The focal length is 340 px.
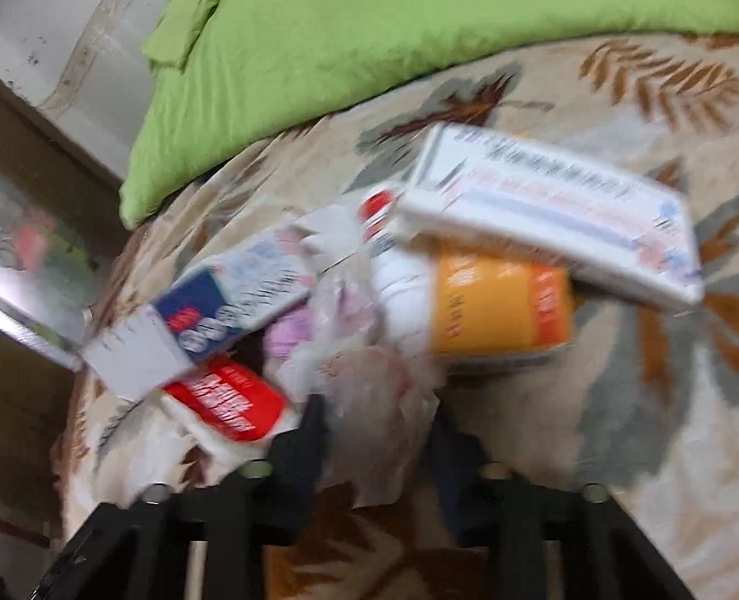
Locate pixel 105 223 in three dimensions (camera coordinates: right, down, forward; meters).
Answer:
(-0.804, -0.244, 0.801)

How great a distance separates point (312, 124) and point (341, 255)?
0.267 meters

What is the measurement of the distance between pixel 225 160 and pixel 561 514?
48.3cm

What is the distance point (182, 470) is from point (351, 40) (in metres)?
0.395

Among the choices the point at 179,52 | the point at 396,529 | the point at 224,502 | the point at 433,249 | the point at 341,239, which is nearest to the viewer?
the point at 224,502

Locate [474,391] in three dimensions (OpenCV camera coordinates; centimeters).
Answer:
(3.8, 3.3, 11.8)

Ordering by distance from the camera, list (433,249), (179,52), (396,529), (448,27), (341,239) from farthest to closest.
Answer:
(179,52) → (448,27) → (341,239) → (433,249) → (396,529)

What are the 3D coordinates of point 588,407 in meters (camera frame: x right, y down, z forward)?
(0.073, 0.035, 0.093)

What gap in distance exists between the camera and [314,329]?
5.26 inches

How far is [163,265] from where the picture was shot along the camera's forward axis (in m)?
0.354

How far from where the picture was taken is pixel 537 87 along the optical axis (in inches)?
7.35

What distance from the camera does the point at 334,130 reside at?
1.001 ft

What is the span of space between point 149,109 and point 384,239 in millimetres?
553

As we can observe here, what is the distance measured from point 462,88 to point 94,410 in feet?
1.719

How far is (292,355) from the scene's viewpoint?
131 mm

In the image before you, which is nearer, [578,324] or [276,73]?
[578,324]

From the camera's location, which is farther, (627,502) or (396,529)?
(396,529)

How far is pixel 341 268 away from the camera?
0.145 meters

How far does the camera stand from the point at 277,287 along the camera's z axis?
0.138m

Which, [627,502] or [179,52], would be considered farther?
[179,52]

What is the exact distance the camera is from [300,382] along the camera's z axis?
0.399ft

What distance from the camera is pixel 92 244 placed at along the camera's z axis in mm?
757

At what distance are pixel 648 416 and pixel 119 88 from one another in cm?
119.5
